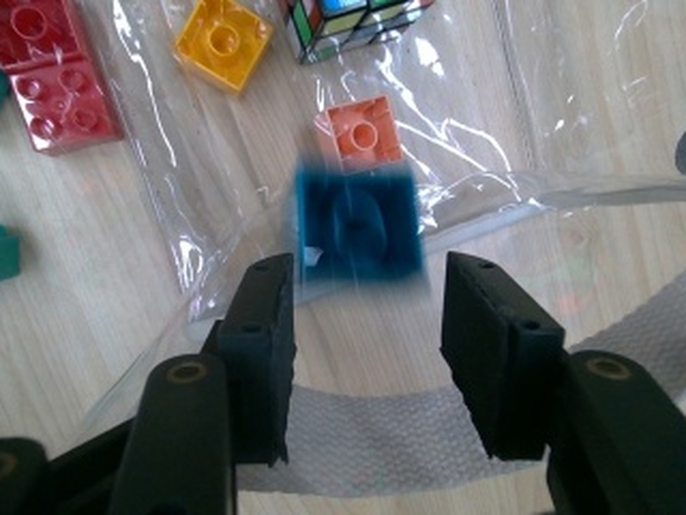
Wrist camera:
What's the distance from my viewpoint to the point at x=382, y=391? -> 10.1 inches
If I'm looking through this camera, how far away is the point at x=567, y=174? -> 10.4 inches
How far away from the viewer does the point at x=146, y=80 sit? -> 8.2 inches
Which is closer: the point at x=603, y=320, the point at x=391, y=91? -> the point at x=391, y=91
